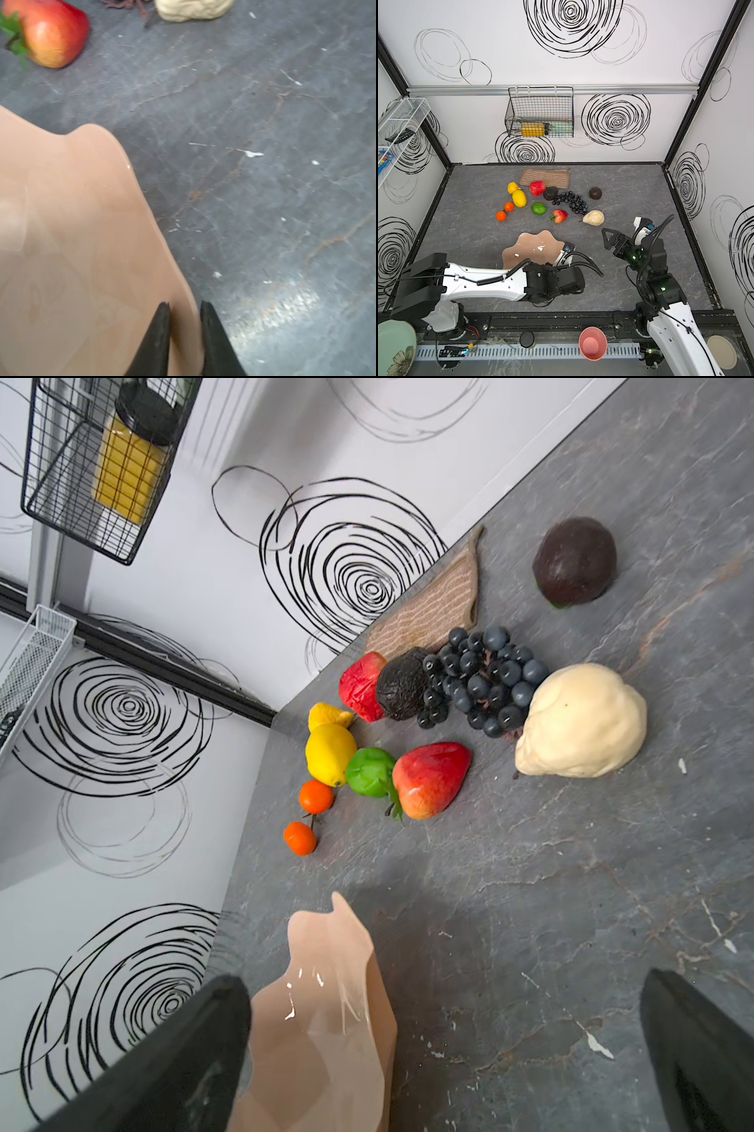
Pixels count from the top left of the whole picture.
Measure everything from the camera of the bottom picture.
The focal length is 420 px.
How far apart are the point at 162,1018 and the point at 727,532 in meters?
0.937

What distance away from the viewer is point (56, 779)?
31.09 inches

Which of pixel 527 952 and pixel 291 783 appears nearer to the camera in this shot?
pixel 527 952

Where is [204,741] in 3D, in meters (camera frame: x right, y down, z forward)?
(-0.347, -0.025, 0.944)

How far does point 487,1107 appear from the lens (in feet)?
0.820

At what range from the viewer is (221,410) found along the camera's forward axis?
0.533m

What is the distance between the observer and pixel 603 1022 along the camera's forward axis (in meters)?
0.209

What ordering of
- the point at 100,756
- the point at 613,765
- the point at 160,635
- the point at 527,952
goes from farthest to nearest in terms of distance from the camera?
the point at 160,635, the point at 100,756, the point at 527,952, the point at 613,765

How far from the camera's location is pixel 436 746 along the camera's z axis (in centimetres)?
37.6

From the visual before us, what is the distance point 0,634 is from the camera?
79.5cm

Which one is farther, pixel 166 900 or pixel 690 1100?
pixel 166 900

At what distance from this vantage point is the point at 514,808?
312 millimetres

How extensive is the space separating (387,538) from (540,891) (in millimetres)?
529

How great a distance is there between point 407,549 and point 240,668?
47.6 cm

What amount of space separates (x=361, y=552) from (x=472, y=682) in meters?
0.412

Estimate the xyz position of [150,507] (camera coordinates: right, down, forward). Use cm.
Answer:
(-21.0, -22.1, 43.9)

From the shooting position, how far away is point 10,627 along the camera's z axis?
805 millimetres
